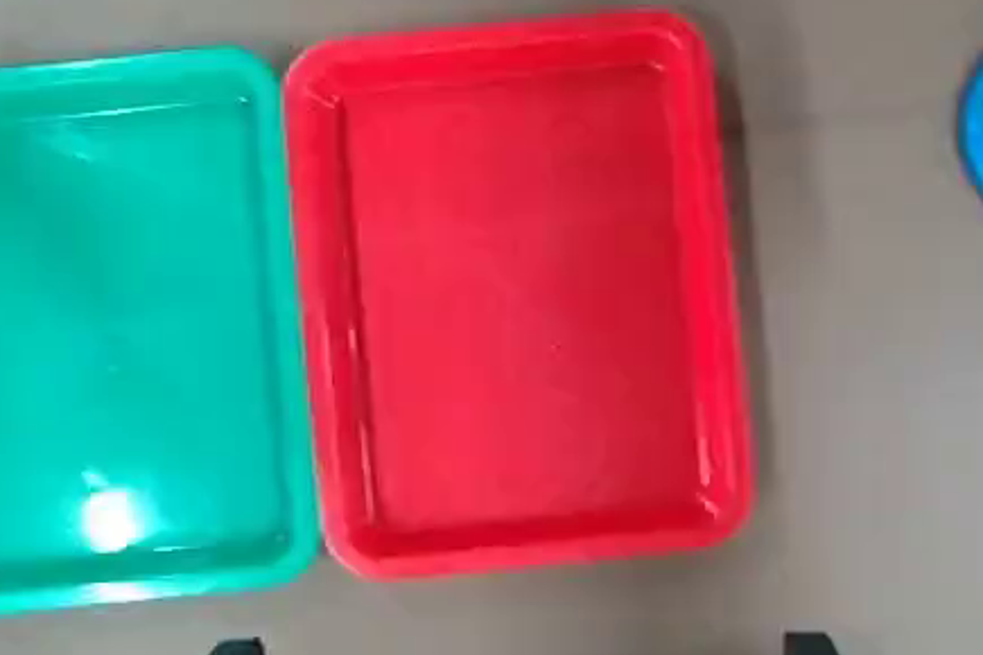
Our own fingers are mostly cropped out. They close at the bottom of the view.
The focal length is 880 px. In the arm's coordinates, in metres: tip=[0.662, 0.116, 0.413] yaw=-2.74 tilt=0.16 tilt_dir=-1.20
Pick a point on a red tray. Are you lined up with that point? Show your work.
Red tray: at (514, 283)
Spot straight below the gripper: (568, 445)
Error right in the image: about -0.033 m
Error up in the image: about 0.103 m
Image right, in the arm's axes = (cos(yaw), sin(yaw)) = (cos(-2.74), sin(-2.74)) = (-0.920, -0.391)
Image up, in the arm's axes = (-sin(yaw), cos(yaw)) = (0.391, -0.920)
Move = error right * image right + error up * image up = -0.033 * (-0.920, -0.391) + 0.103 * (0.391, -0.920) = (0.071, -0.082) m
Target = tip + move = (0.662, 0.116) + (0.071, -0.082) = (0.733, 0.034) m
Length of the move = sqrt(0.071^2 + (-0.082)^2) = 0.108 m
Lined up (within 0.02 m)? 0.108 >= 0.02, so no
